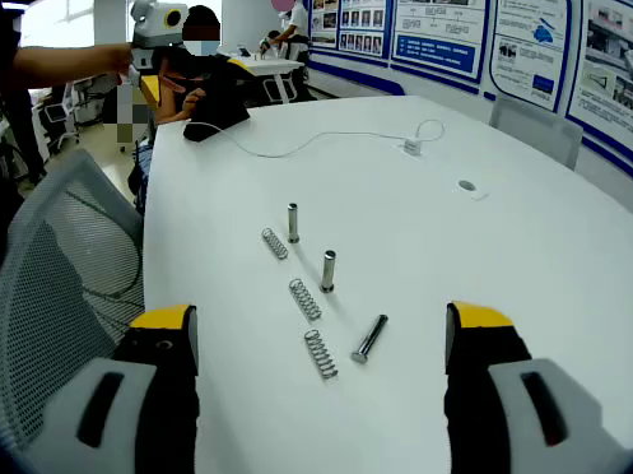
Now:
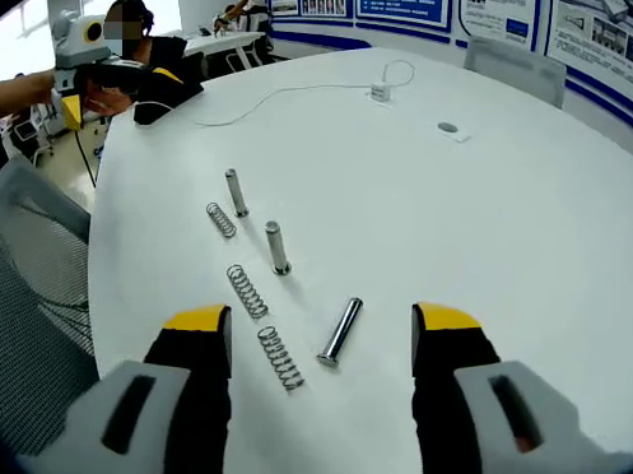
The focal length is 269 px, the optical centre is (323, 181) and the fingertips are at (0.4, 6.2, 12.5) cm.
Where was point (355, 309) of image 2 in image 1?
[382, 322]
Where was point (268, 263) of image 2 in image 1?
[316, 282]
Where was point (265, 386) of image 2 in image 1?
[306, 375]
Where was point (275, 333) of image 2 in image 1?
[318, 335]
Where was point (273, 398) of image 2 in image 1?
[311, 384]
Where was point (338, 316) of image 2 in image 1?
[368, 327]
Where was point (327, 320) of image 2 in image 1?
[359, 329]
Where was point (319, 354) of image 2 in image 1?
[353, 352]
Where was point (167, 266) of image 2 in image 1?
[225, 276]
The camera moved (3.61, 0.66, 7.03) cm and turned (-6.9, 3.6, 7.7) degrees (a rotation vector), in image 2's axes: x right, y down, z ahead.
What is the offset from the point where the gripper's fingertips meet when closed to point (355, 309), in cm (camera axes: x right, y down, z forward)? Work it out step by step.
In image 1: (382, 322)
Lens distortion: too large to triangulate
Estimated depth ~ 19.4 cm
Right of the camera ~ 2.6 cm
Down from the camera ~ 10.1 cm
Offset = (right, down, depth) - fingertips = (2.6, 10.1, 19.4) - (0.4, 6.2, 12.5) = (2.2, 3.9, 6.9) cm
Between the fingers? no
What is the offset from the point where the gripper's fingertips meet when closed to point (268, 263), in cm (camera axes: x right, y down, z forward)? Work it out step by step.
In image 1: (316, 282)
Lens distortion: too large to triangulate
Estimated depth ~ 24.0 cm
Right of the camera ~ -5.2 cm
Down from the camera ~ 7.6 cm
Offset = (right, down, depth) - fingertips = (-5.2, 7.6, 24.0) - (0.4, 6.2, 12.5) = (-5.6, 1.4, 11.5) cm
Between the fingers? no
